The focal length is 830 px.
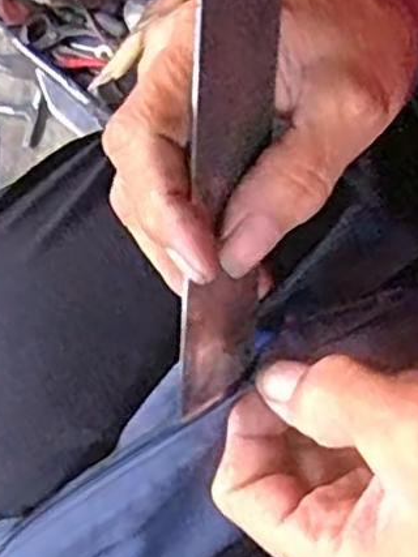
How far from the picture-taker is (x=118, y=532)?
31.6 centimetres

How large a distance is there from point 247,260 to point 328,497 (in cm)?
7.6

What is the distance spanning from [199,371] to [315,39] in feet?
0.358

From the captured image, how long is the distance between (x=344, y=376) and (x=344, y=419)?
1.2 cm

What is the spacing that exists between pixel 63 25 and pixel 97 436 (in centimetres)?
63.6

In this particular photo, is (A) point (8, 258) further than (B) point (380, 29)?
Yes

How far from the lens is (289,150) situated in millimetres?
245

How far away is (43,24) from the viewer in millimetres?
847

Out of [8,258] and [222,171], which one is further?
[8,258]

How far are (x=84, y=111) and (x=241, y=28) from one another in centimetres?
60.3

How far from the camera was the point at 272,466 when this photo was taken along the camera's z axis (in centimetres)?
26.8

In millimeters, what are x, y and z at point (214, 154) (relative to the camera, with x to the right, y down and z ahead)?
(2, -37, 243)

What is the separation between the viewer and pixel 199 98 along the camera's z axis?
9.15 inches

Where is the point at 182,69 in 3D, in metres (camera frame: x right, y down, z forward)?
(-0.008, -0.059, 0.232)

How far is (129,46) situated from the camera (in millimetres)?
789

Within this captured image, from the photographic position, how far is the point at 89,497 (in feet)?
1.025

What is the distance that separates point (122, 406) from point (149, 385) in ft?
0.041

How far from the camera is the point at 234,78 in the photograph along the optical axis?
0.238 m

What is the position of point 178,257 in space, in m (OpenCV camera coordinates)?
(-0.009, -0.006, 0.234)

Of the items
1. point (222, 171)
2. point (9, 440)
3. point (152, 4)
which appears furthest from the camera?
point (152, 4)

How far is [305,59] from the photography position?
0.249 metres

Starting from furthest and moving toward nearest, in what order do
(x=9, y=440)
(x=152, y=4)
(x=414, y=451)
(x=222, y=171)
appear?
(x=152, y=4) → (x=9, y=440) → (x=222, y=171) → (x=414, y=451)
